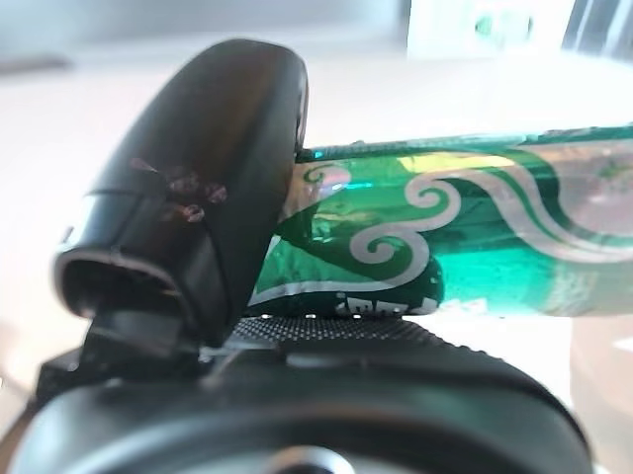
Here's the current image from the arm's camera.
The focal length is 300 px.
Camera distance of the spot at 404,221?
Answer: approx. 7.6 centimetres
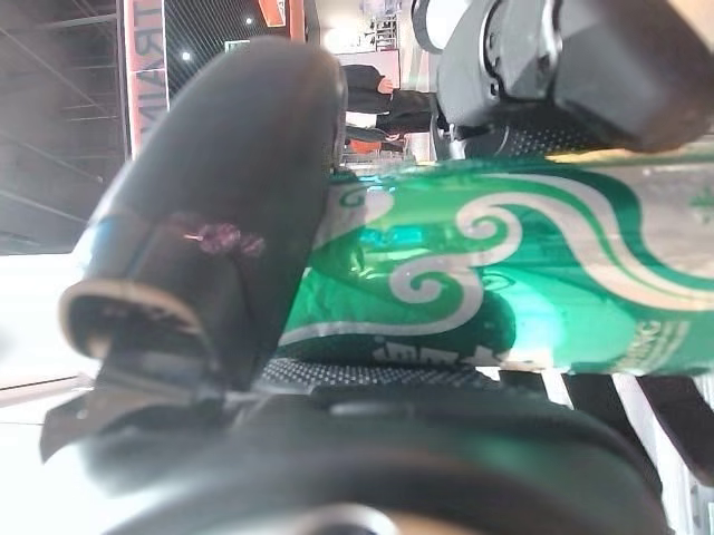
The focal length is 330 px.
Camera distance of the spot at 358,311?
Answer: approx. 6.8 centimetres
